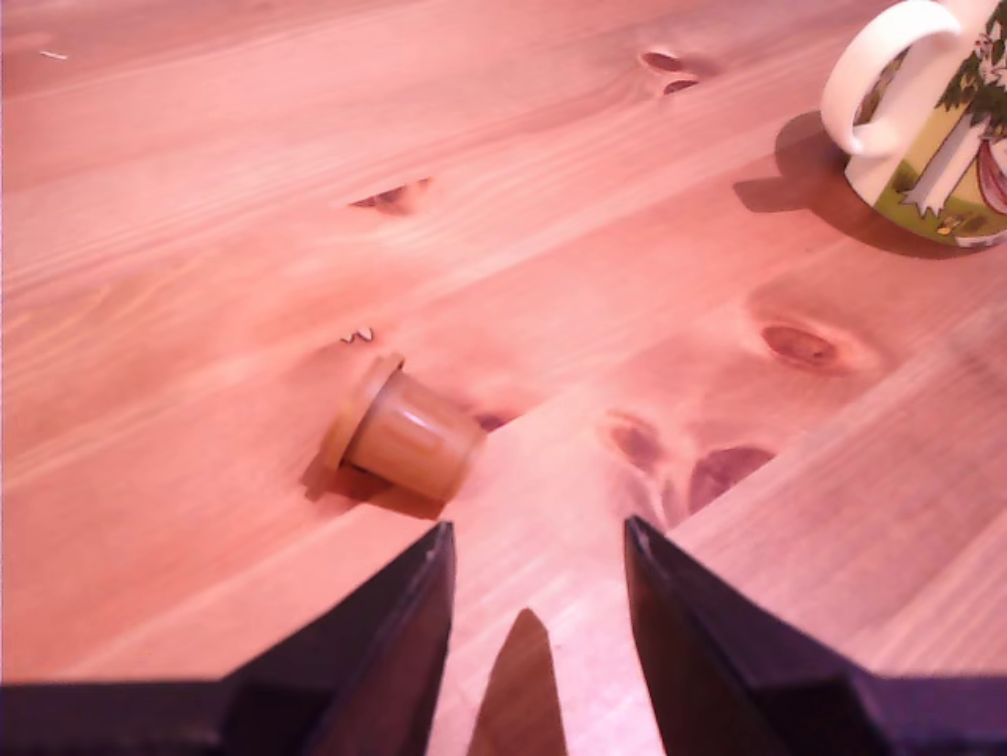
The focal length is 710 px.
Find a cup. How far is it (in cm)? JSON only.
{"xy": [397, 432], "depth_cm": 15.6}
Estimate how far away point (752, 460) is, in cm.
19.2
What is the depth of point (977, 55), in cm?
21.0
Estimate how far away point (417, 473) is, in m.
0.160
